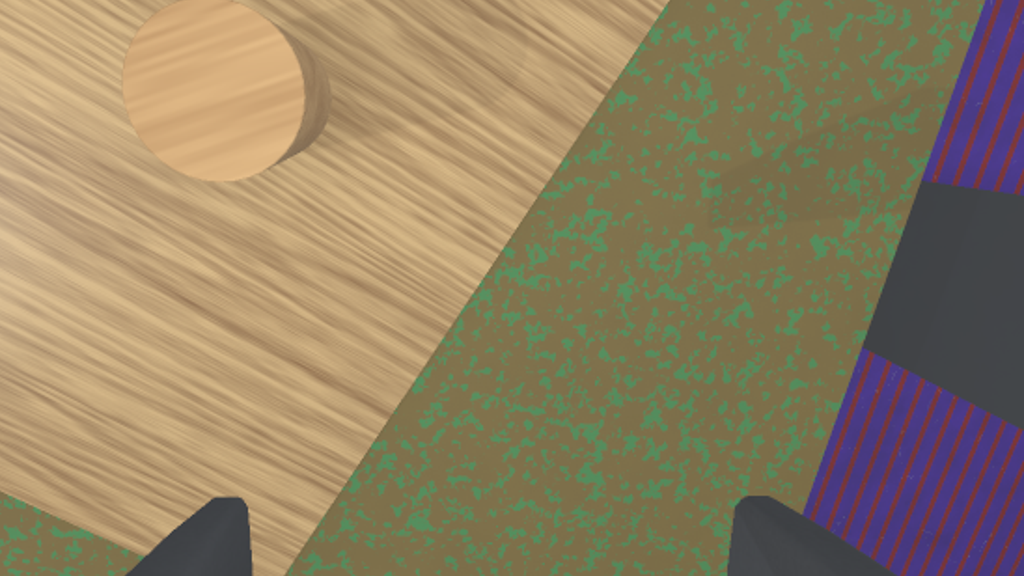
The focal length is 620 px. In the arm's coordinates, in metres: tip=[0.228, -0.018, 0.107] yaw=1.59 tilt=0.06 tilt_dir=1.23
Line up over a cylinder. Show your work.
Cylinder: at (222, 90)
Spot straight below the gripper: (432, 285)
Offset right in the image ≈ -0.056 m
Offset up in the image ≈ 0.071 m
Image right, in the arm's axes = (cos(yaw), sin(yaw)) = (cos(1.59), sin(1.59)) = (-0.019, 1.000)
Image up, in the arm's axes = (-sin(yaw), cos(yaw)) = (-1.000, -0.019)
Move = offset right * image right + offset up * image up = -0.056 * (-0.019, 1.000) + 0.071 * (-1.000, -0.019) = (-0.070, -0.057) m
New position = tip + move = (0.228, -0.018) + (-0.070, -0.057) = (0.158, -0.075) m
Distance to move = sqrt((-0.070)^2 + (-0.057)^2) = 0.090 m
Already lined up (within 0.02 m)? 0.090 >= 0.02, so no
